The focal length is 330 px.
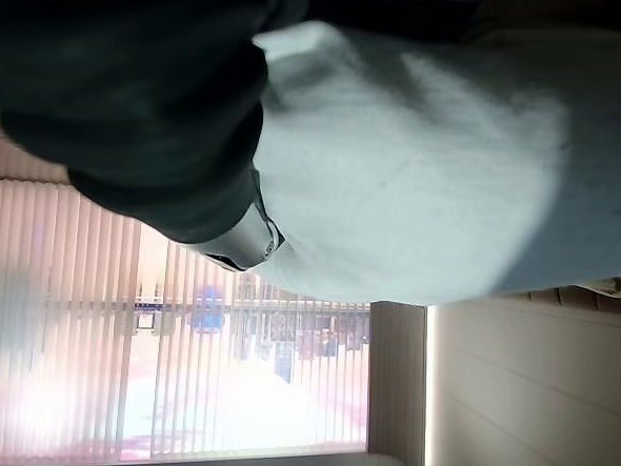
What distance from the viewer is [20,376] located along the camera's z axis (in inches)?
54.92

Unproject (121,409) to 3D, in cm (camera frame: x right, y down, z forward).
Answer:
(-90.2, 84.5, 150.4)

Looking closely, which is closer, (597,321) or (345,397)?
(597,321)

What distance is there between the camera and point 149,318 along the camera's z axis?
5.103 feet

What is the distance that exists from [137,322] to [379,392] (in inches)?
50.79

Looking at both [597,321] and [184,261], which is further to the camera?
[184,261]

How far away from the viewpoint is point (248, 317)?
5.522 ft

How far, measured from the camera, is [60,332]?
1.45 m

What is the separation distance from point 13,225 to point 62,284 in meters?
0.33

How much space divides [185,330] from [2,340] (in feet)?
2.56

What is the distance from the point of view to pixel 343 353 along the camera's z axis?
1808mm

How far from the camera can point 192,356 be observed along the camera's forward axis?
5.247 feet

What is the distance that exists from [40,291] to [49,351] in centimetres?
27.9

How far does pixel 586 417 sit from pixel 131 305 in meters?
1.80

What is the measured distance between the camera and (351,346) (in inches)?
71.72

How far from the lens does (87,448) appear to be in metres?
1.46

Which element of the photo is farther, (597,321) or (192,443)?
(192,443)

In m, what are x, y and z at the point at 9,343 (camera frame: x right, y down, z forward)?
(-1.343, 0.493, 1.389)

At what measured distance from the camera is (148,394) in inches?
60.60

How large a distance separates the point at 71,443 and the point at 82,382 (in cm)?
28.7

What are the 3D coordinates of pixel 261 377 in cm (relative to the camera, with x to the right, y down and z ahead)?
(-25.6, 75.1, 168.5)
